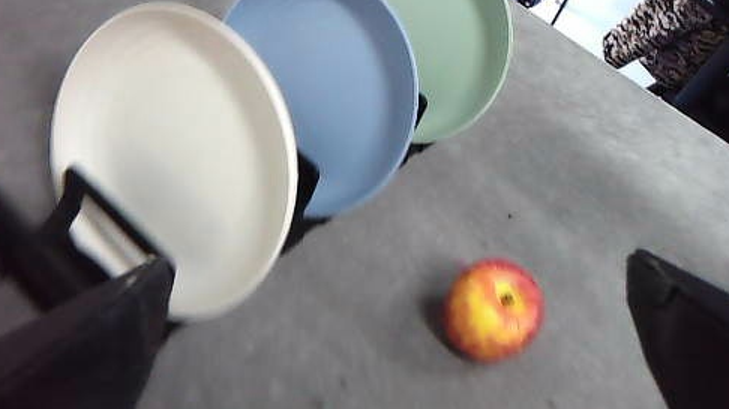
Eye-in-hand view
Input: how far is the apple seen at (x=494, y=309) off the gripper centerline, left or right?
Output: 7.0 cm right.
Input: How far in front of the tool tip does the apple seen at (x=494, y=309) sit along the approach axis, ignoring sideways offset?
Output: Around 31.1 cm.
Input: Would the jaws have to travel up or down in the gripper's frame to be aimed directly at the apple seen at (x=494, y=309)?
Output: Down.
